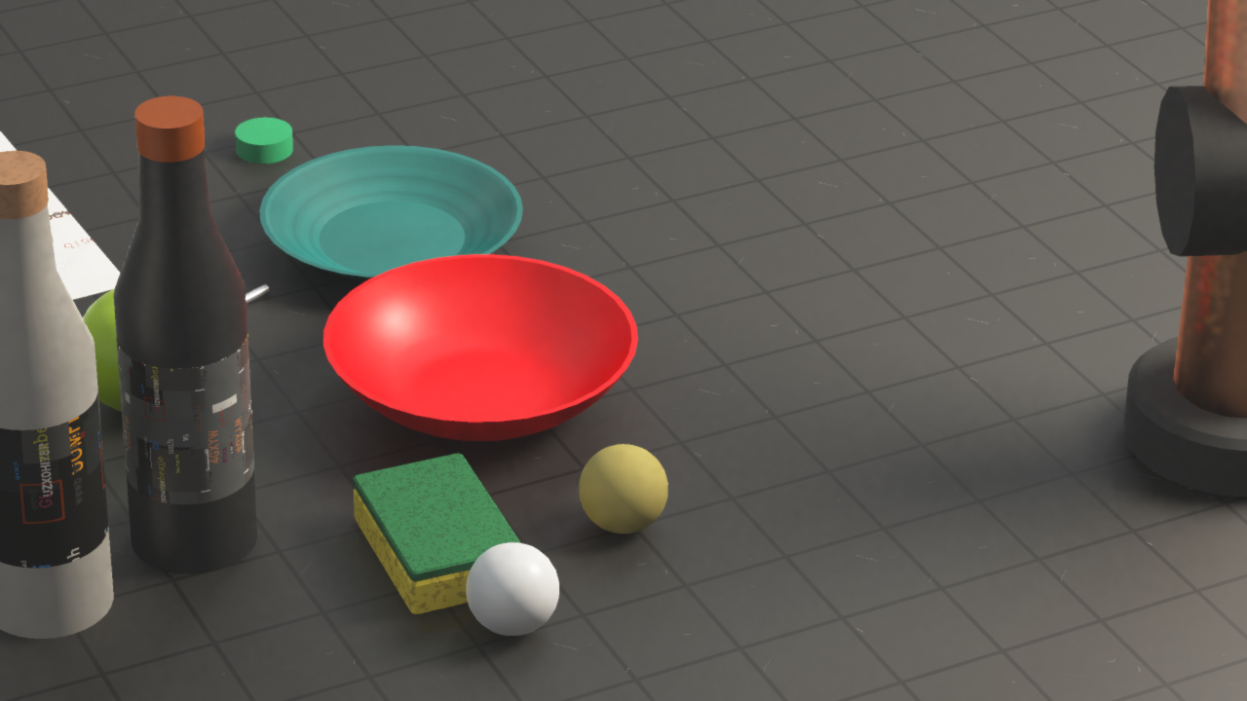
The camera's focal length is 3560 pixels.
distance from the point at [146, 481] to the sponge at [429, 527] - 13 cm
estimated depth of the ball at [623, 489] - 168 cm
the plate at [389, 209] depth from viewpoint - 196 cm
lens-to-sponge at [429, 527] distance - 167 cm
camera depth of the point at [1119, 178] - 201 cm
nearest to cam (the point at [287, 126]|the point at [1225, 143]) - the point at [1225, 143]
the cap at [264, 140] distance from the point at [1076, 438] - 51 cm
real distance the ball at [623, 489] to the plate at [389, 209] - 34 cm
